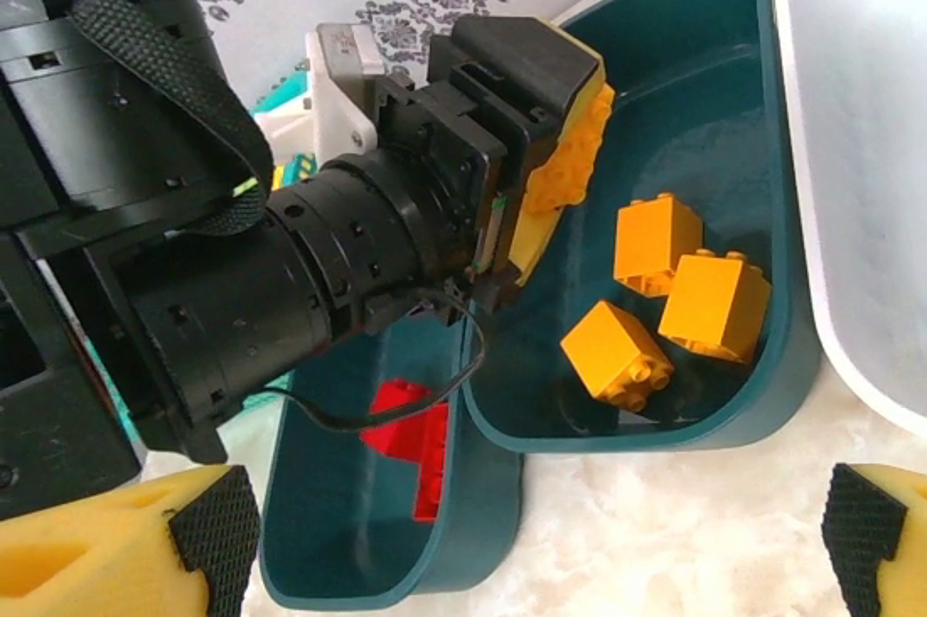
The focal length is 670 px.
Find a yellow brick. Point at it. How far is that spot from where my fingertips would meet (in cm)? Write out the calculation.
Where the fingertips would meet: pixel (544, 498), depth ≈ 9.3 cm
Yellow brick: pixel (717, 304), depth ≈ 28.4 cm
Forward = object depth - fingertip depth = 28.4 - 9.3 = 19.1 cm
Right of the fingertips ≈ 7.5 cm
Down from the fingertips ≈ -1.1 cm
Distance = sqrt(forward^2 + right^2 + down^2) = sqrt(19.1^2 + 7.5^2 + (-1.1)^2) = 20.5 cm
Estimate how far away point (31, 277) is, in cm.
15.0
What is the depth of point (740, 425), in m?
0.240
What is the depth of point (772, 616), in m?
0.253
